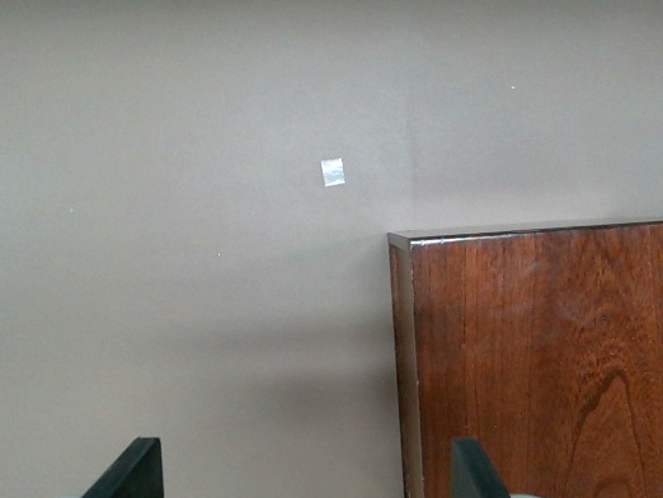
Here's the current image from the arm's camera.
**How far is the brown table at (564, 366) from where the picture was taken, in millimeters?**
376

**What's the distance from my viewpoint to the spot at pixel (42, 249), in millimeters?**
593

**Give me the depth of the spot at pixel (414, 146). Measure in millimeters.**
579

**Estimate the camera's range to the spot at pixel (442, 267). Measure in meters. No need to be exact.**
0.37

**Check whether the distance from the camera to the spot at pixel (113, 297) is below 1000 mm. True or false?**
true

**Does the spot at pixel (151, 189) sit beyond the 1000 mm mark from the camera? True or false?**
false

